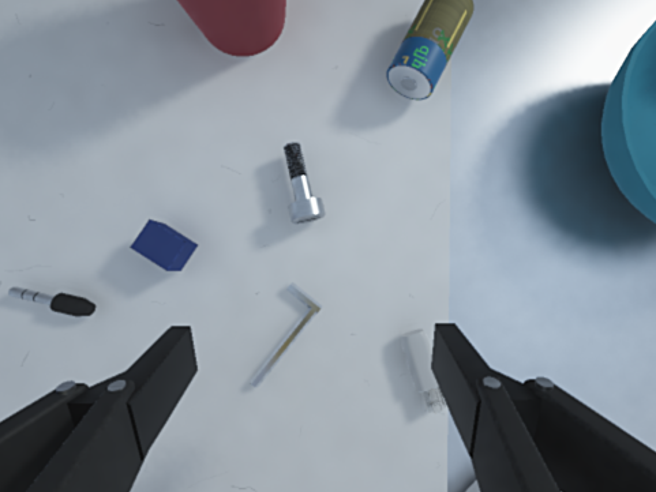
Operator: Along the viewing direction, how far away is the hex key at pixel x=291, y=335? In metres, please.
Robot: approximately 0.216 m
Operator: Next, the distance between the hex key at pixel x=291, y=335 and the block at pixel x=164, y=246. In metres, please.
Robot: approximately 0.096 m
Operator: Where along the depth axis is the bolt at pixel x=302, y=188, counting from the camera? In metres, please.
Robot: approximately 0.211 m
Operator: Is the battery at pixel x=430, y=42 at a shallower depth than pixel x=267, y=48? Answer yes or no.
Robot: yes
